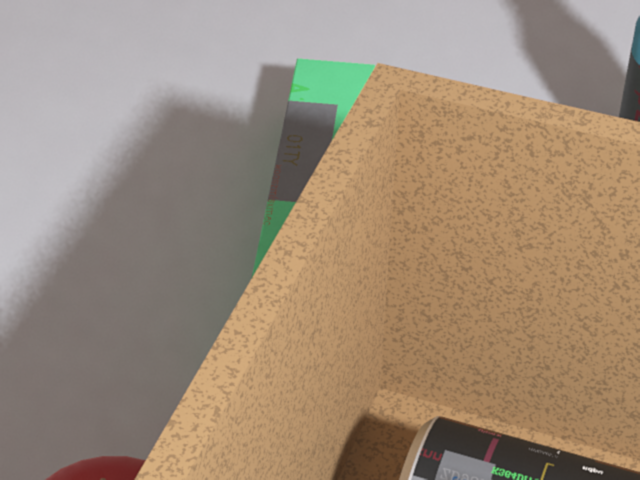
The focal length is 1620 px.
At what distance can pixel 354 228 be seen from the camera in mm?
605

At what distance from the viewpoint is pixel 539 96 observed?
0.905 metres

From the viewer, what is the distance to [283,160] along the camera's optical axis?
79.9cm

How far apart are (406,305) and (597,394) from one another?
3.51 inches

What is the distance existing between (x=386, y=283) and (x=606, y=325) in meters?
0.094

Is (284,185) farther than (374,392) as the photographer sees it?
Yes

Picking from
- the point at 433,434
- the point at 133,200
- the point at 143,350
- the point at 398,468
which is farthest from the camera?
the point at 133,200

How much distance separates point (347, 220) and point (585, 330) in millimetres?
132

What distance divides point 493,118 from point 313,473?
157 millimetres

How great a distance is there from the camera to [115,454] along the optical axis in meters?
0.703

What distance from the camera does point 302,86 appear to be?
845 mm

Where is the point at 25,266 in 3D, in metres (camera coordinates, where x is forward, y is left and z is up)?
(0.791, 0.144, -0.013)

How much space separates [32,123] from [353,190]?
0.337 metres

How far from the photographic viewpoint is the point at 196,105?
89.2cm

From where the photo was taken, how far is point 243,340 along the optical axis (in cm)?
51.8

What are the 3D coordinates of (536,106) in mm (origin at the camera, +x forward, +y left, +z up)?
(615, -82, 51)

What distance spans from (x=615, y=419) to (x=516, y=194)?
12.2 centimetres

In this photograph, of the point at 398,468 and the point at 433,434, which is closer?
the point at 433,434

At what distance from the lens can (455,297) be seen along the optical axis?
2.231ft

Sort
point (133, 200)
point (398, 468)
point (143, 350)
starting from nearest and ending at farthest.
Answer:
1. point (398, 468)
2. point (143, 350)
3. point (133, 200)

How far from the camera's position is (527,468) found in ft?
2.009

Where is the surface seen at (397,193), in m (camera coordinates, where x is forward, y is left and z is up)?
(0.655, -0.031, 0.019)
